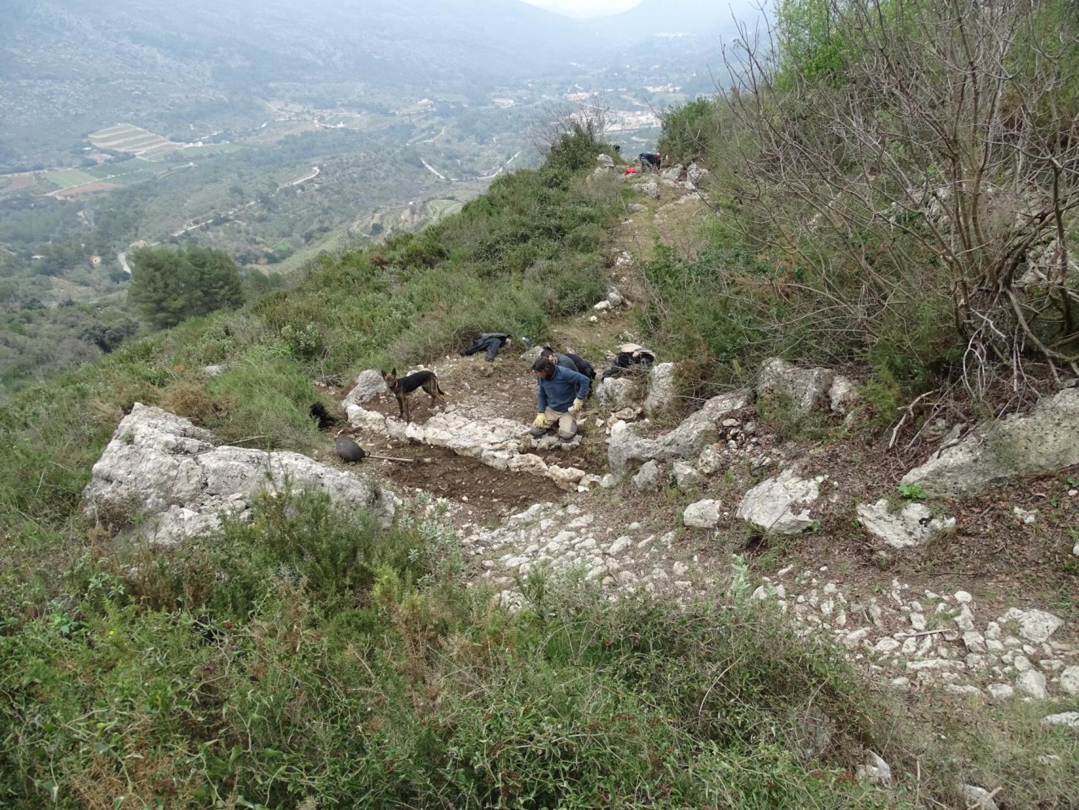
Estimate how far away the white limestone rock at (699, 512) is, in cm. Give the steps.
Opposite edges: (682, 514), (720, 514)
Real size ≈ 26.1 cm
Size in pixels = 720 - 682 = 38 px
Focal length ≈ 570 px
Depth = focal length · real size / size in pixels = 570 · 26.1 / 38 = 391.5 cm
